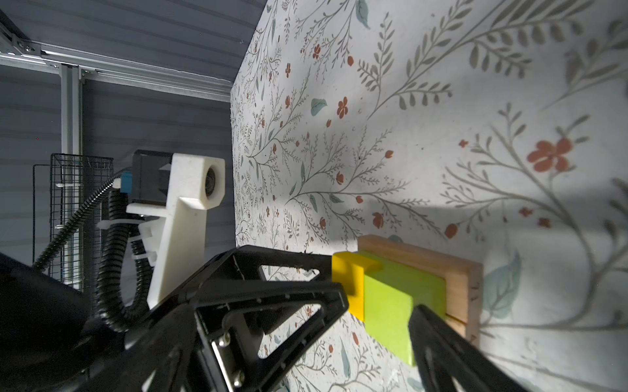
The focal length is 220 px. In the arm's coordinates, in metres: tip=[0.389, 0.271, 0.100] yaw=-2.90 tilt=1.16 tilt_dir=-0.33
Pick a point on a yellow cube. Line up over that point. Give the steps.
Yellow cube: at (350, 264)
Spot straight below the gripper: (374, 296)
Error right in the picture: about -0.019 m
Error up in the picture: about 0.011 m
Picture right, in the arm's axes = (cos(yaw), sin(yaw)) = (cos(-2.90), sin(-2.90)) = (-0.971, -0.239)
Picture up, in the arm's axes = (-sin(yaw), cos(yaw)) = (0.239, -0.971)
Move = error right * picture right + error up * picture up = -0.019 * (-0.971, -0.239) + 0.011 * (0.239, -0.971) = (0.021, -0.006) m
Goal = tip + move = (0.389, 0.271) + (0.021, -0.006) = (0.410, 0.265) m
Length of the move = sqrt(0.021^2 + (-0.006)^2) = 0.022 m
Lined up to begin with (within 0.02 m)? 0.022 >= 0.02, so no
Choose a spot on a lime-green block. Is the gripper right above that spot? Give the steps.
Lime-green block: at (400, 287)
Spot straight below the gripper: (374, 296)
Error right in the picture: about 0.013 m
Error up in the picture: about 0.008 m
Picture right, in the arm's axes = (cos(yaw), sin(yaw)) = (cos(-2.90), sin(-2.90)) = (-0.971, -0.239)
Picture up, in the arm's axes = (-sin(yaw), cos(yaw)) = (0.239, -0.971)
Move = error right * picture right + error up * picture up = 0.013 * (-0.971, -0.239) + 0.008 * (0.239, -0.971) = (-0.011, -0.011) m
Goal = tip + move = (0.389, 0.271) + (-0.011, -0.011) = (0.378, 0.260) m
Length of the move = sqrt((-0.011)^2 + (-0.011)^2) = 0.016 m
Lined up (within 0.02 m)? 0.016 < 0.02, so yes
